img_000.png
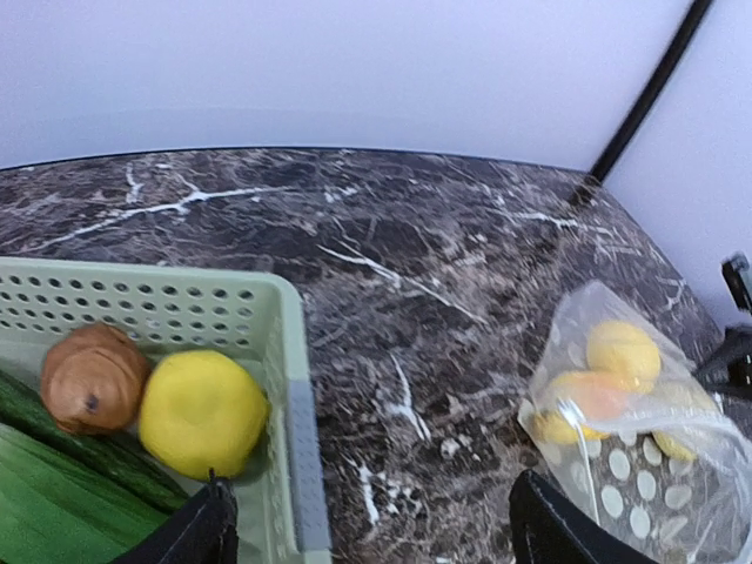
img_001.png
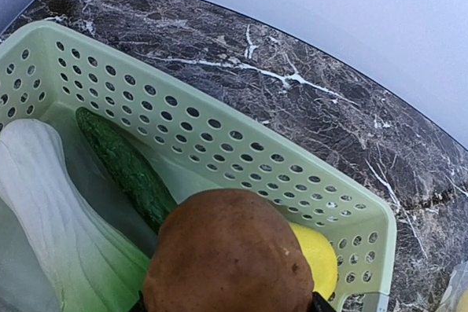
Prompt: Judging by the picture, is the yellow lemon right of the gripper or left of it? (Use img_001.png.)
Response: Right

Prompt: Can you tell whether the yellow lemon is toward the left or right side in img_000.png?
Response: Left

